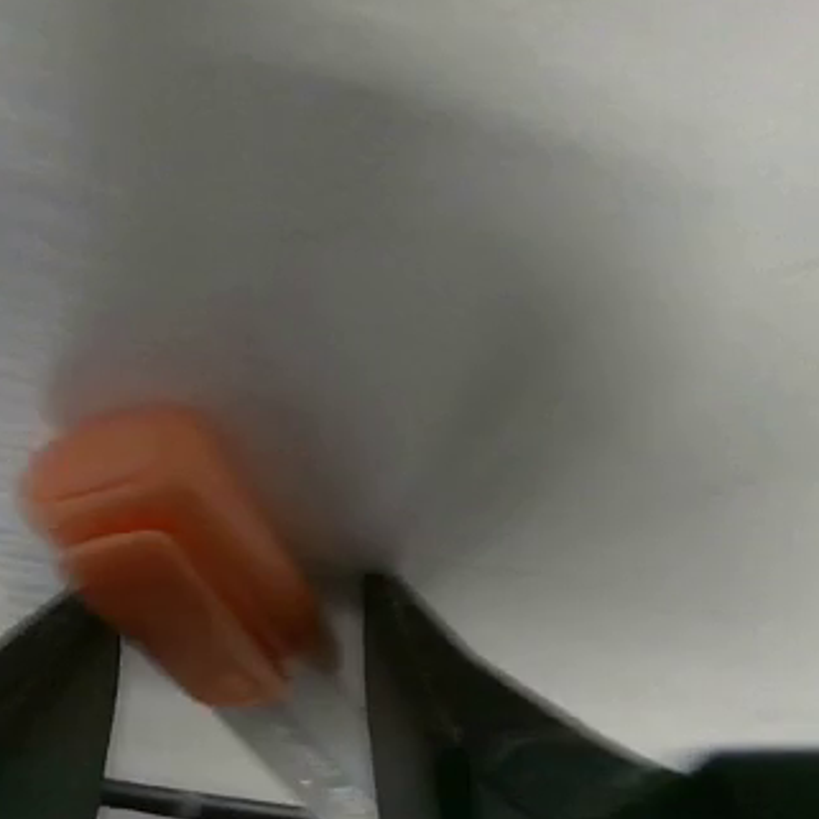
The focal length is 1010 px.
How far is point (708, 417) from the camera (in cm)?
11.7
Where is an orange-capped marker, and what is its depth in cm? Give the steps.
Position in the image: (172, 549)
Edges: (99, 611), (258, 509)
Size in the image = sqrt((258 - 99)^2 + (611 - 509)^2) = 189 px
Real size ≈ 2.3 cm
Depth = focal length * real size / size in the image = 1010 * 2.3 / 189 = 12.3 cm
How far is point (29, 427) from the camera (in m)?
0.119
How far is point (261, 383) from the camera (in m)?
0.113
